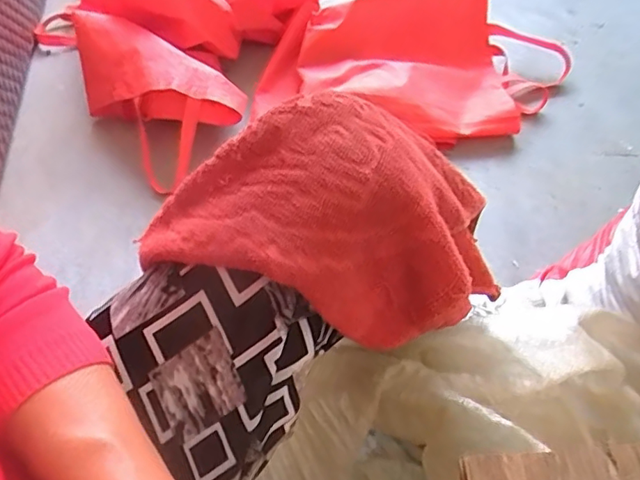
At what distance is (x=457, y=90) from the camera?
3.393 ft

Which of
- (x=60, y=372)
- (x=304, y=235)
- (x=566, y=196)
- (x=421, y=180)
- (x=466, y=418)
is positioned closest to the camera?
(x=60, y=372)

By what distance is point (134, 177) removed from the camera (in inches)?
36.74

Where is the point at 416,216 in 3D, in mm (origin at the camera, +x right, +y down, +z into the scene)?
(57, -14, 328)

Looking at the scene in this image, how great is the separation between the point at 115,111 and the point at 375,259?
816 millimetres

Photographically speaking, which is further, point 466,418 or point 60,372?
point 466,418

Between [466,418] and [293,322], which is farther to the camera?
[466,418]

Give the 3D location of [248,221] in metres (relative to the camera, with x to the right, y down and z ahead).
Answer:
(-0.043, -0.011, 0.327)

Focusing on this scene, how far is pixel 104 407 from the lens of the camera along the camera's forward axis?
0.26 meters

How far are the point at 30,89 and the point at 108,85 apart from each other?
0.29m

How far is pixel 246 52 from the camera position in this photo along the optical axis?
1.13 metres

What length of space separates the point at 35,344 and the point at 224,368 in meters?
0.11

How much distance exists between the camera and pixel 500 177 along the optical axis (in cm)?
96.2

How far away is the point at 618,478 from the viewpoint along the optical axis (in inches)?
13.14

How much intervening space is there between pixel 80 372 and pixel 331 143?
0.19 meters

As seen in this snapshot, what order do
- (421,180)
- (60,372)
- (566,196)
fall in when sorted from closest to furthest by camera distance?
(60,372)
(421,180)
(566,196)

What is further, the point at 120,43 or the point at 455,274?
the point at 120,43

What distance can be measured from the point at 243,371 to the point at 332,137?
154mm

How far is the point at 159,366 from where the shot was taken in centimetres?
33.7

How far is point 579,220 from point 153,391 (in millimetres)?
771

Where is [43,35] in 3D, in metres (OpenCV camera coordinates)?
(-0.606, -0.447, 1.188)

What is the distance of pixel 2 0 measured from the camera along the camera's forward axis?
3.507 ft

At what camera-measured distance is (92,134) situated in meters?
1.03
